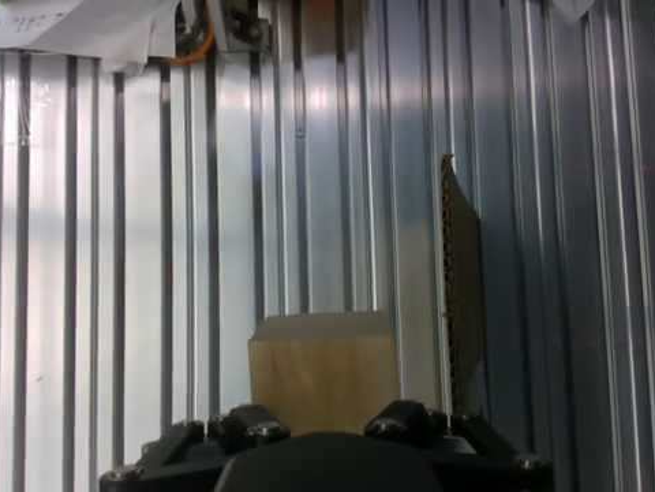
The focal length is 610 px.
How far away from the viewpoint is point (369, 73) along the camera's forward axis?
1.880ft

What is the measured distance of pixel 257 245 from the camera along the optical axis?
1.807 feet

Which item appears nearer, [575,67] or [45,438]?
[45,438]

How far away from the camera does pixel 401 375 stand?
0.563 metres

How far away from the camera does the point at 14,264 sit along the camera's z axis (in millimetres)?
532

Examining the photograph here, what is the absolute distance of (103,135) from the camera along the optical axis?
54.7cm

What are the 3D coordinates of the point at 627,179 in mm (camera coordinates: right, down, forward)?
(286, -63, 585)

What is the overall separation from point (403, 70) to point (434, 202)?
0.128 meters

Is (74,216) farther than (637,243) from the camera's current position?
No

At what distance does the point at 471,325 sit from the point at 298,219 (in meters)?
0.207

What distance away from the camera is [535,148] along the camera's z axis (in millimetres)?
581

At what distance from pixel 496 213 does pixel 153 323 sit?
0.324 m

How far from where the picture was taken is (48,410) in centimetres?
52.4

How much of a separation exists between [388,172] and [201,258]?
18.6 cm

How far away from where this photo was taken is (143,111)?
0.552 meters

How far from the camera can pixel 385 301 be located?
0.556 meters

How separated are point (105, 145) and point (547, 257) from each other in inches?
16.28

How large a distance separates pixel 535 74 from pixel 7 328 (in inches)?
20.72

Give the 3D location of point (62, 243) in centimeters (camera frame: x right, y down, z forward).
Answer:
(-22.8, -0.2, 53.7)

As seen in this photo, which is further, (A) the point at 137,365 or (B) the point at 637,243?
(B) the point at 637,243

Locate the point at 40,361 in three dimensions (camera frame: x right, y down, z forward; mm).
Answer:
(-242, 97, 527)
